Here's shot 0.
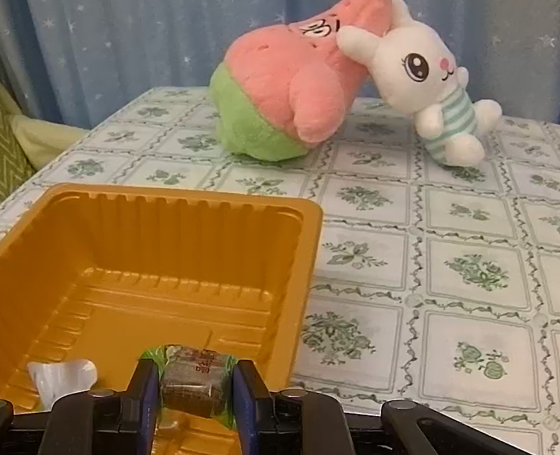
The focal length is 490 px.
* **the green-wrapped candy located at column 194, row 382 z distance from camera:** 5 in
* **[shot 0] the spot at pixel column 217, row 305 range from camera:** 14 in
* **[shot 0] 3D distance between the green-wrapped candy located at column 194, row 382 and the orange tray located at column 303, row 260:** 7 in
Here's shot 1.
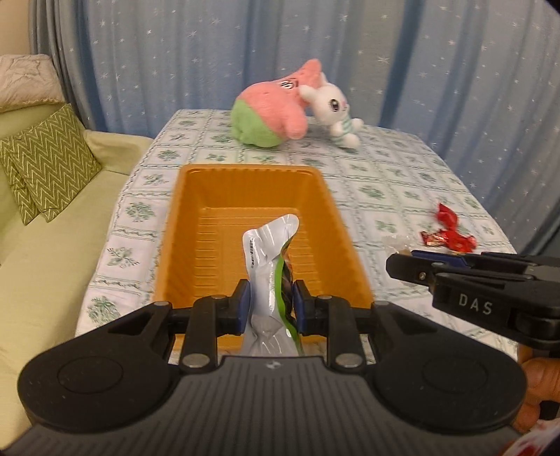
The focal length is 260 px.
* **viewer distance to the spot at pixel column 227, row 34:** 28 in
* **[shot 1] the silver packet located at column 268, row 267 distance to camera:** 6 in
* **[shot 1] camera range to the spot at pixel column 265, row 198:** 16 in
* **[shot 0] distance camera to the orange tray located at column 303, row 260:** 12 in
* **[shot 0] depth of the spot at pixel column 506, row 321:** 13 in
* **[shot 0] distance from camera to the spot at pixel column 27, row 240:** 13 in
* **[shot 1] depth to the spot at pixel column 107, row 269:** 12 in
